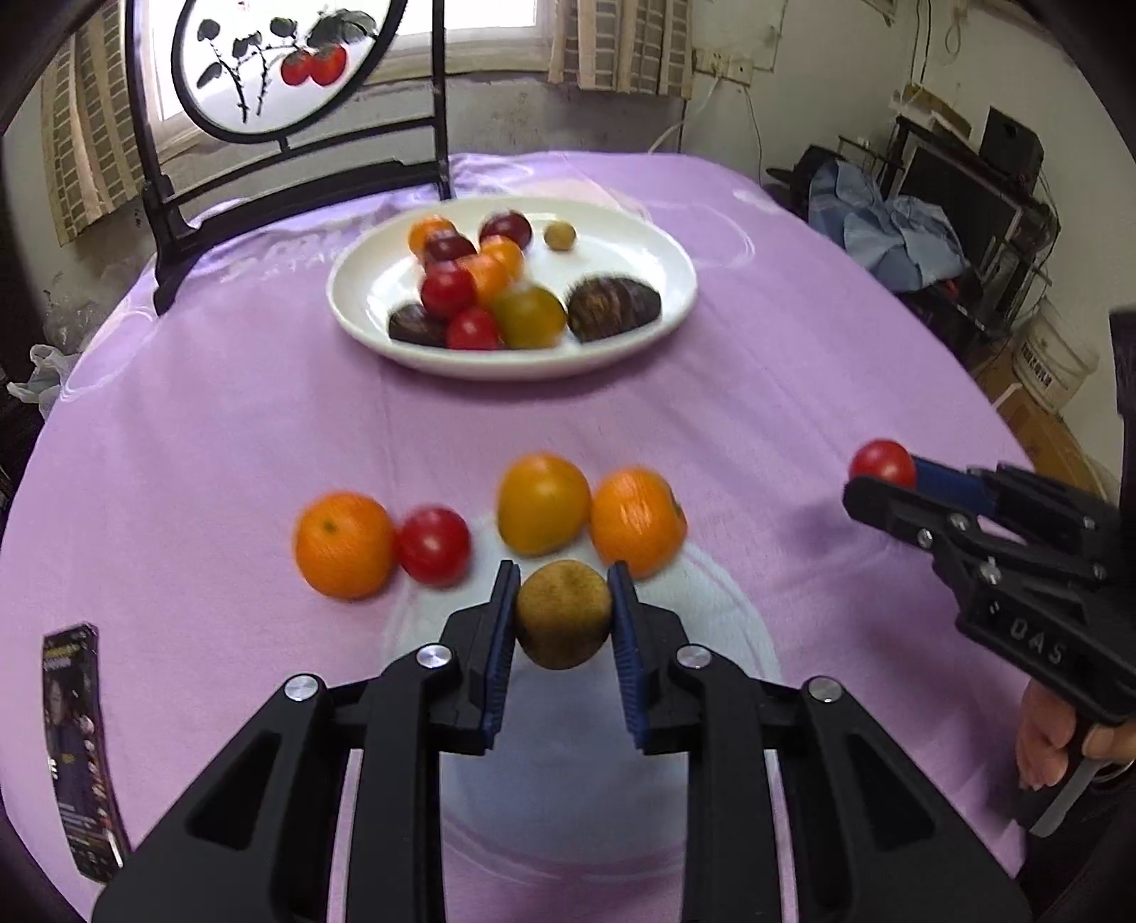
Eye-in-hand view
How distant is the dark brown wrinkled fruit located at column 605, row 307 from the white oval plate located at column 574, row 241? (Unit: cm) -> Roughly 14.0 cm
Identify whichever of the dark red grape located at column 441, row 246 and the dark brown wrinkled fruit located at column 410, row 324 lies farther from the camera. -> The dark red grape
